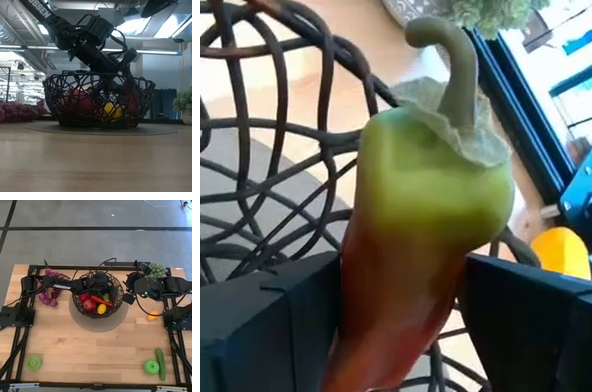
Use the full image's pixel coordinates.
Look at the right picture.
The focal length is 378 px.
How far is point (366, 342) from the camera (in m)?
0.10
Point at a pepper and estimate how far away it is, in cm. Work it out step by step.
Pixel: (426, 213)
Opposite edges: (353, 207), (499, 232)
Size in pixels = √((499 − 353)² + (232 − 207)²) = 148 px
Physical size ≈ 3.2 cm
Distance from the camera = focal length × physical size / size in pixels = 378 × 3.2 / 148 = 8.2 cm
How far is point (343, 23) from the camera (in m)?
0.29
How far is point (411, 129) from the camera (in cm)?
7.6
